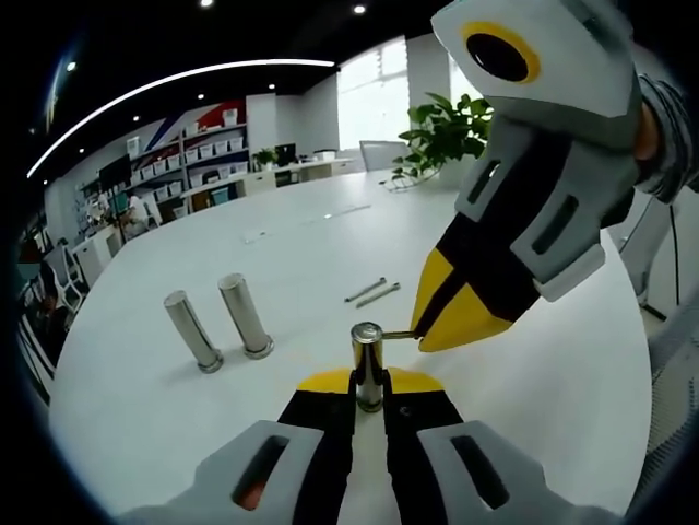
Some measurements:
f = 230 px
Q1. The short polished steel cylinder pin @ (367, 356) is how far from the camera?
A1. About 0.10 metres.

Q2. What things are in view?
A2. Grippers, metal pins, table, plant, shelves, chairs

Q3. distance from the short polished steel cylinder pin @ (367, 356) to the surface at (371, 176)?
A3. About 1.07 metres.

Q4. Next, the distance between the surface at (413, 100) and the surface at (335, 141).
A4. About 2.16 metres.

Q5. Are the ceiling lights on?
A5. Yes, they are lit

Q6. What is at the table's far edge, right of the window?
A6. A leafy green plant

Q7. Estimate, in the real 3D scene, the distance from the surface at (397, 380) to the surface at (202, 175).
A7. About 5.14 metres.

